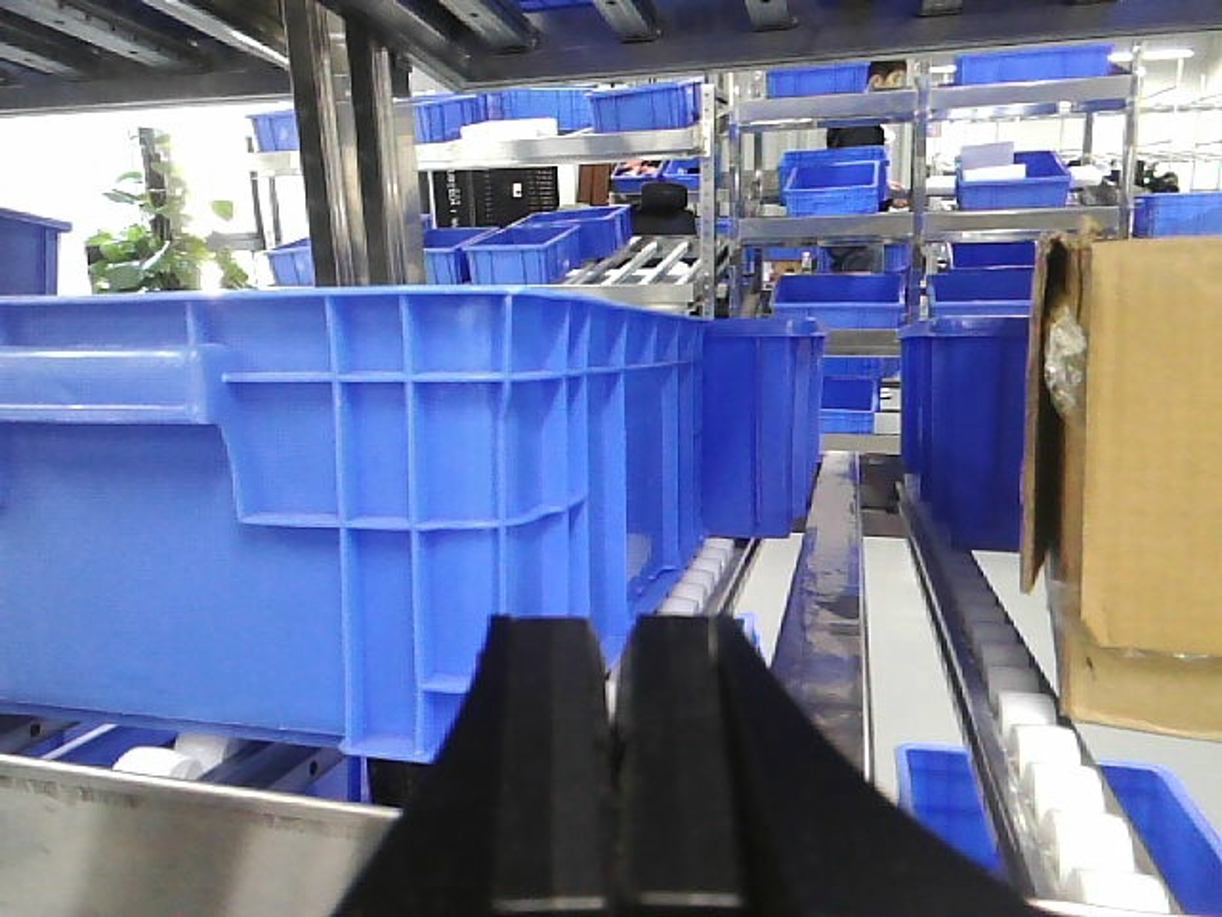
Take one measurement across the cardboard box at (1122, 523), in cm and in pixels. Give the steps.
Actual size ≈ 19.7 cm
Edges: (1122, 241), (1122, 725)
Size in pixels = 725 - 241 = 484 px
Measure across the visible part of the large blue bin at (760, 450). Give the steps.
Actual size ≈ 16.9 cm
Edges: (758, 534), (764, 319)
Size in pixels = √((764 - 758)² + (534 - 319)²) = 215 px
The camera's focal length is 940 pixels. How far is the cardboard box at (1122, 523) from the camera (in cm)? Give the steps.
Depth = focal length × actual size / size in pixels = 940 × 19.7 / 484 = 38.3 cm
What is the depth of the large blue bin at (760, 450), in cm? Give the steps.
Depth = focal length × actual size / size in pixels = 940 × 16.9 / 215 = 73.9 cm
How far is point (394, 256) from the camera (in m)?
1.022
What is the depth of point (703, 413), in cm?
72.3
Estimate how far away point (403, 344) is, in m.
0.322
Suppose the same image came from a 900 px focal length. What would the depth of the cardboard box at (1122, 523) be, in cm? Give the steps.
Depth = focal length × actual size / size in pixels = 900 × 19.7 / 484 = 36.6 cm
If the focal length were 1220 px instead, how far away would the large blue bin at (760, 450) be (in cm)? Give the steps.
Depth = focal length × actual size / size in pixels = 1220 × 16.9 / 215 = 95.9 cm
